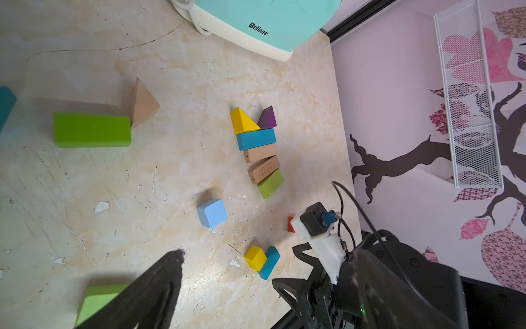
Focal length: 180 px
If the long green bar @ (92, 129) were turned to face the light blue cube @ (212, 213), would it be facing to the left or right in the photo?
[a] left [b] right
b
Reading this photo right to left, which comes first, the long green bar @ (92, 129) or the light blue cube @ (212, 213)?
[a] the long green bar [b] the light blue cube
b
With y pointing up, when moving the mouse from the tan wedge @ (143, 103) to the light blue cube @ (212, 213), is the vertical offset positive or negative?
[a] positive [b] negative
b
